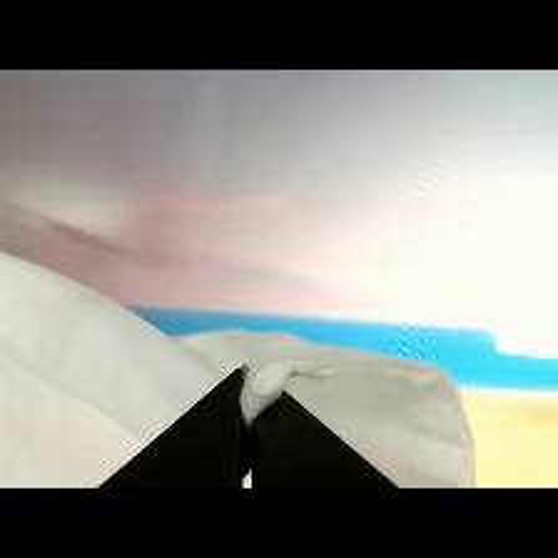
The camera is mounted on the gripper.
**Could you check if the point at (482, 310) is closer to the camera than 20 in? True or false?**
True.

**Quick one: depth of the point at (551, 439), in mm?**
265 mm.

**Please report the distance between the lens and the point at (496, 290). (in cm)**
28.7 cm.

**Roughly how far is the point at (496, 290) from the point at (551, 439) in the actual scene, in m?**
0.075 m.

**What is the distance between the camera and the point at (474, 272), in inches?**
11.5 in.

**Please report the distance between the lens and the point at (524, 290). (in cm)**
28.1 cm.

